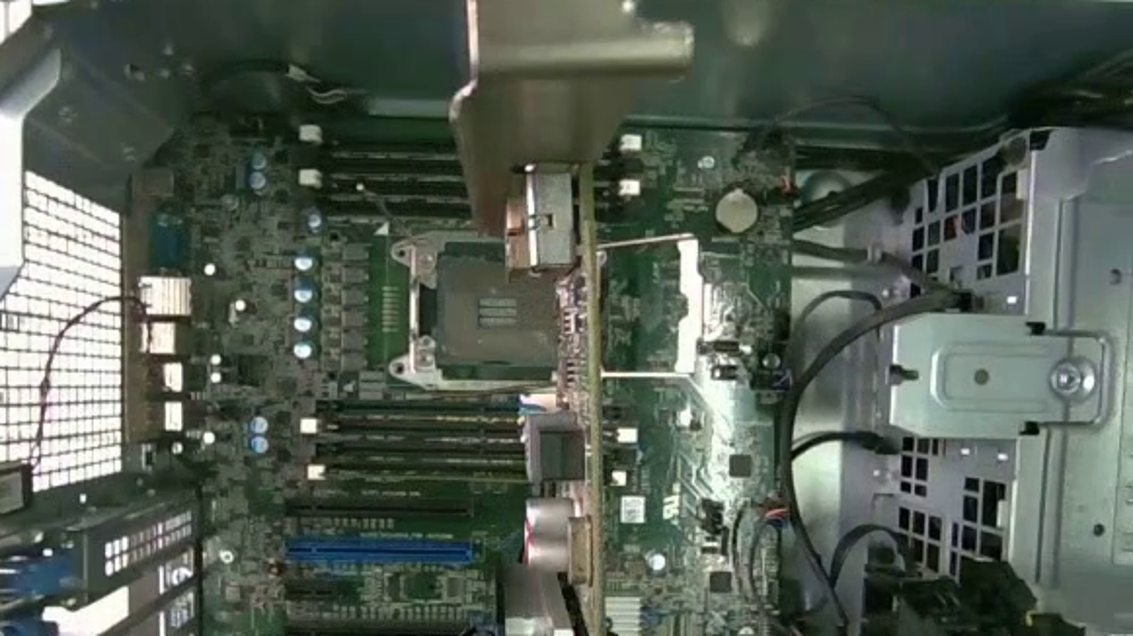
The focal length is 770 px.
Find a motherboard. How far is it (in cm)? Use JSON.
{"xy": [373, 365], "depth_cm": 37.0}
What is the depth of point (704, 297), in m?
0.316
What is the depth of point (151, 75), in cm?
28.9
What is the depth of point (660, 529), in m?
0.378
